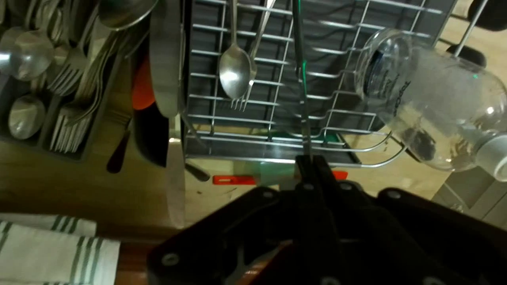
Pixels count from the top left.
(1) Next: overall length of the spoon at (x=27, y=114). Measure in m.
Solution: It's 0.064 m long.
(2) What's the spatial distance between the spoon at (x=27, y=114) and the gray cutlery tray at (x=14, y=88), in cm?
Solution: Around 3.6 cm.
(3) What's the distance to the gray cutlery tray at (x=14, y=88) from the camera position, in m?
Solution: Its depth is about 0.388 m.
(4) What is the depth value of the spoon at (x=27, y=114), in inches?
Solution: It's roughly 15.6 in from the lens.
